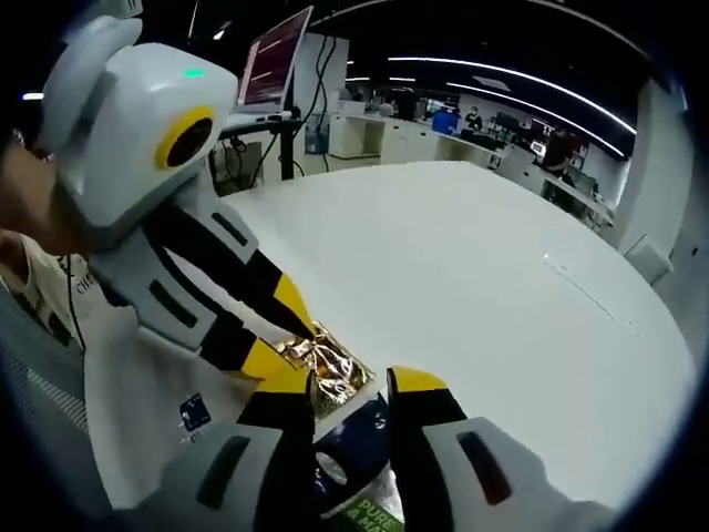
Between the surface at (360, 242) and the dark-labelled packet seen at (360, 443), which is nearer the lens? the dark-labelled packet seen at (360, 443)
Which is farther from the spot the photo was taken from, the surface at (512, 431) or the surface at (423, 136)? the surface at (423, 136)
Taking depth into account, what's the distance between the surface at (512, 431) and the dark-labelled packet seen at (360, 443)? roughly 11.0 centimeters
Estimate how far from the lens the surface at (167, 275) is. roughly 8.0 centimeters
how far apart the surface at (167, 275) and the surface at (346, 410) roughly 12.4 centimeters
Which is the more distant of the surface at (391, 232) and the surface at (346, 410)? the surface at (391, 232)
